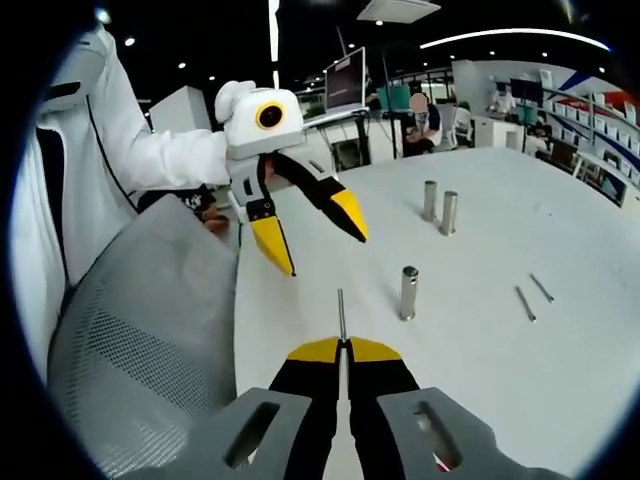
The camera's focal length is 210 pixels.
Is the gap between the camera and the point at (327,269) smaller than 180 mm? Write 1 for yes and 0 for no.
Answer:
0
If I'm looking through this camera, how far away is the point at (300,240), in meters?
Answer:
It's roughly 0.349 m from the lens.
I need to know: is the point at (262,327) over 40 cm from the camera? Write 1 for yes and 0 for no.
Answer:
0
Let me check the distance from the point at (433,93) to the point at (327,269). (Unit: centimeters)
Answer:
Somewhere around 586.3 cm.
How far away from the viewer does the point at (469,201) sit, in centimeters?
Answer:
Approximately 35.3 cm.
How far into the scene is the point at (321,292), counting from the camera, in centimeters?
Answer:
Depth: 24.7 cm.
